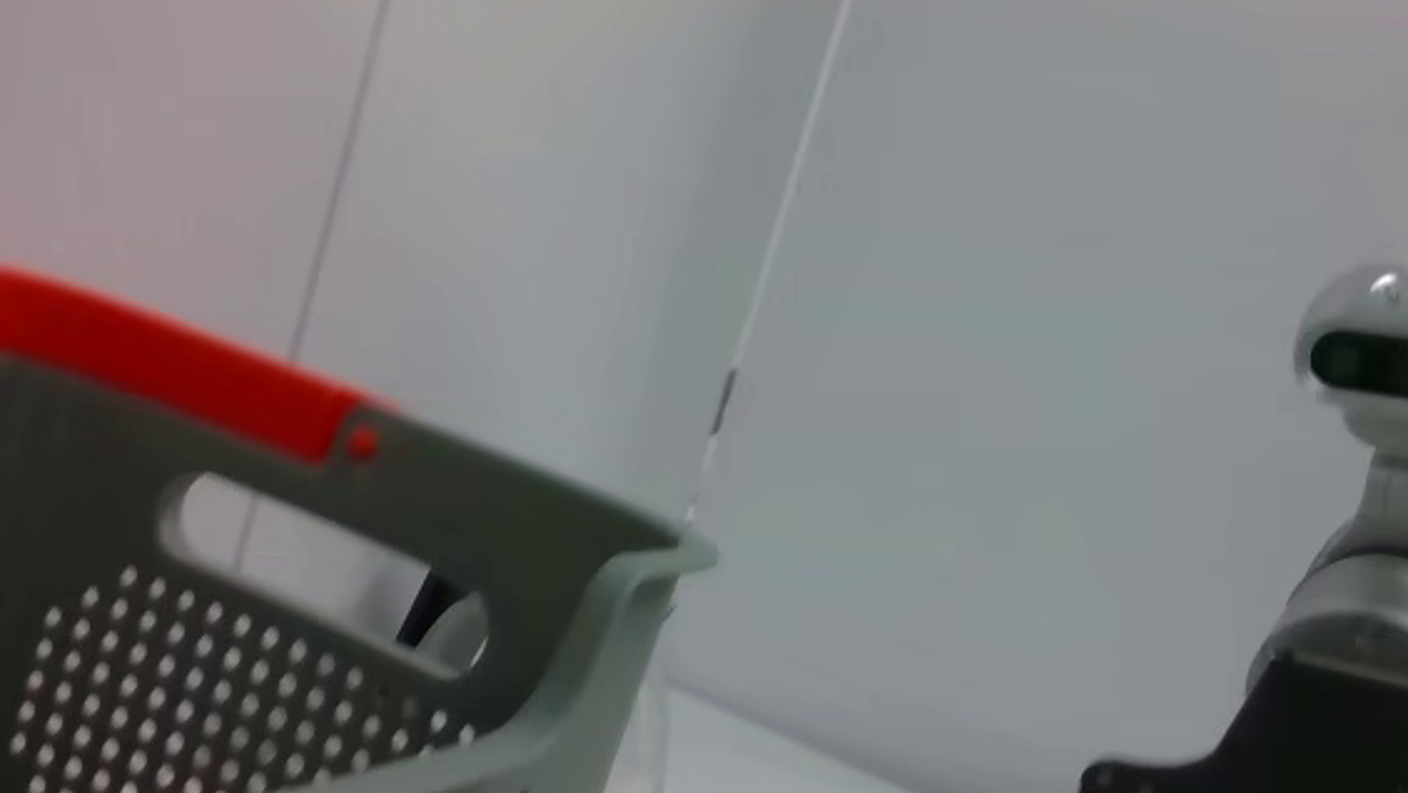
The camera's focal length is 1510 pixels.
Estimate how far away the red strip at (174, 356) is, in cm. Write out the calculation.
True span ≈ 2.4 cm
Endpoints: (157, 403), (185, 326)
Span in the image = sqrt((185 - 157)^2 + (403 - 326)^2) = 82 px
Distance from the camera = focal length * true span / span in the image = 1510 * 2.4 / 82 = 44.2 cm
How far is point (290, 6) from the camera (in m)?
0.54
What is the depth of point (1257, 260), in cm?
82.7
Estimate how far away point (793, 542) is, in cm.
90.9
